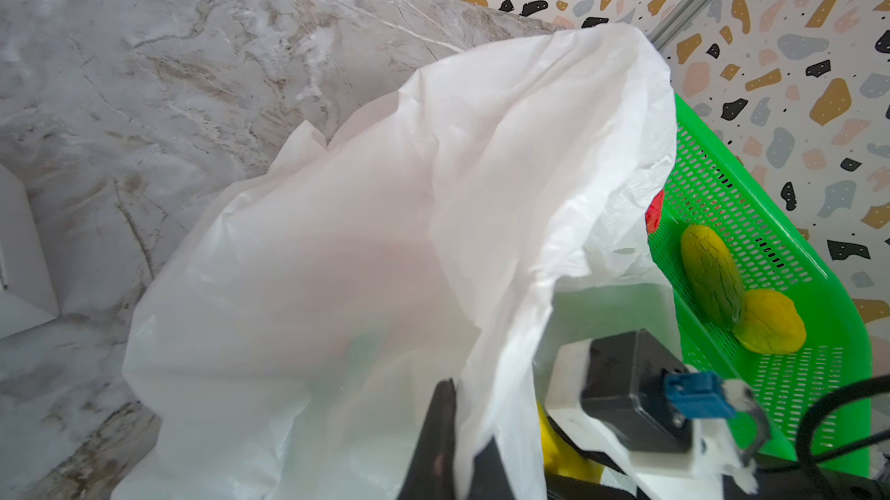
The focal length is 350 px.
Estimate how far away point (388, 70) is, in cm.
39.8
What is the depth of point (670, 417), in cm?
13.0
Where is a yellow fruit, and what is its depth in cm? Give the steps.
Pixel: (769, 330)
Edges: (763, 353), (782, 294)
Span in pixels = sqrt((782 - 763)^2 + (353 - 294)^2) = 62 px
Actual span ≈ 6.7 cm
Depth = focal length * actual span / span in pixels = 350 * 6.7 / 62 = 37.8 cm
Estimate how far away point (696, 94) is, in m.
0.691
